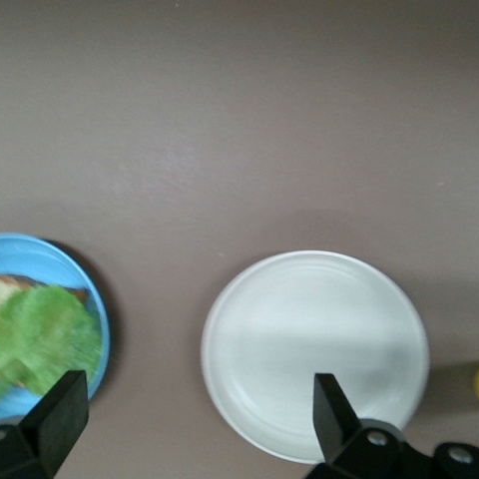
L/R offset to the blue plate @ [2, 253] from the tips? 22 cm left
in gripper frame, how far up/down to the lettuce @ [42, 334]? 5 cm down
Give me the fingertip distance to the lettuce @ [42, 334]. 26 cm
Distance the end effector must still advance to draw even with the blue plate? 23 cm
